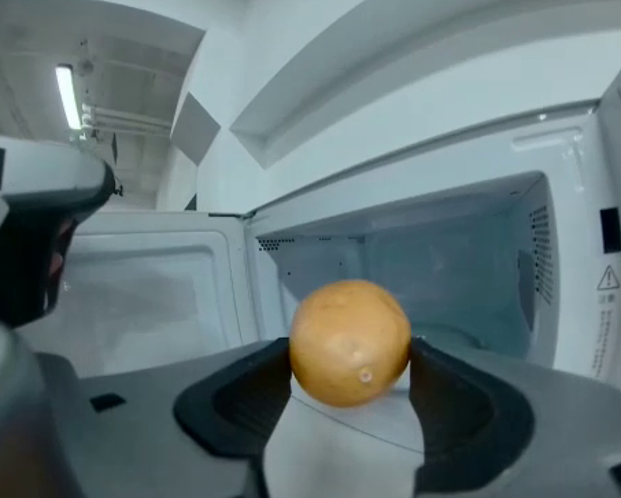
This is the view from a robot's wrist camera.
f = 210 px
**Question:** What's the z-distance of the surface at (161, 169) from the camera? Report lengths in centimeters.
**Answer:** Maybe 366.5 cm.

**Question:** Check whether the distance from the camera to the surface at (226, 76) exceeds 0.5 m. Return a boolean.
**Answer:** true

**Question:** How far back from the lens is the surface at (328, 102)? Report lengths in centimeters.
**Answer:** 56.0 cm, roughly.

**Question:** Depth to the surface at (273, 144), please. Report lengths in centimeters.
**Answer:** About 79.8 cm from the camera.

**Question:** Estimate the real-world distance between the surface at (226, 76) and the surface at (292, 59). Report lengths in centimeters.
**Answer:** Straight line: 49.9 cm.

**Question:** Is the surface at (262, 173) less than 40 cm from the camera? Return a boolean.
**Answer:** false

